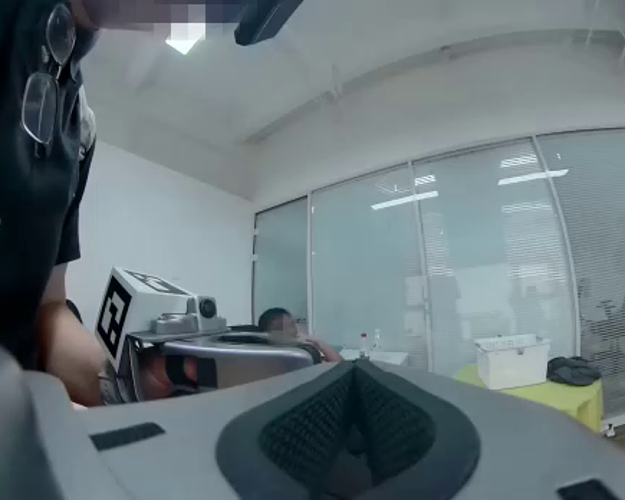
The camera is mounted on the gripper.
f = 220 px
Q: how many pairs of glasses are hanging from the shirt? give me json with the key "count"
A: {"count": 1}
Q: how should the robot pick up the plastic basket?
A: grip it firmly by the rim and keep it level so nothing inside spills out.
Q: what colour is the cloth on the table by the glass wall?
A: it's a yellow-green colour.
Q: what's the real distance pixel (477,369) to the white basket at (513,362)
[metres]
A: Around 0.37 m.
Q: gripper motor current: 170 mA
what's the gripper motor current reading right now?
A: the gripper motor current is 170 mA.
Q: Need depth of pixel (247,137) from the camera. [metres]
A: Around 2.73 m.
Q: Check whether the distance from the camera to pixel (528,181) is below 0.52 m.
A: No.
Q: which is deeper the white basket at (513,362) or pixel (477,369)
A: Pixel (477,369).
